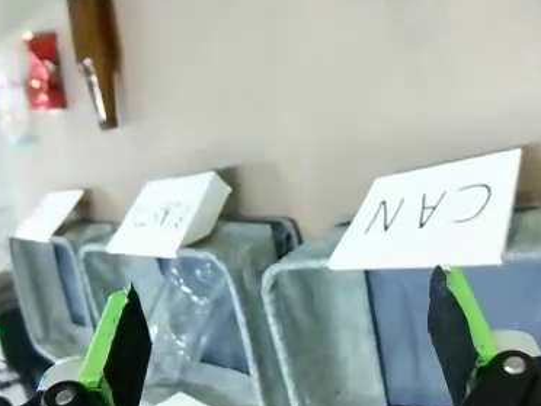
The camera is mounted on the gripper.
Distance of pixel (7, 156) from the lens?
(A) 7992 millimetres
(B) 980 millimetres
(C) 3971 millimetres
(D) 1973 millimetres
B
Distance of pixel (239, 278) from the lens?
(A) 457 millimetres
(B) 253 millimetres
A
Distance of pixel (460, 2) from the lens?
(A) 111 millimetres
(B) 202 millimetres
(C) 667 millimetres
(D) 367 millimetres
D
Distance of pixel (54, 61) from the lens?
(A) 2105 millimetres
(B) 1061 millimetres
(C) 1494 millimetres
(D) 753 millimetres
D
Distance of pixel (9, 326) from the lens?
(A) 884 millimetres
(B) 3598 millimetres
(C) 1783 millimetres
C
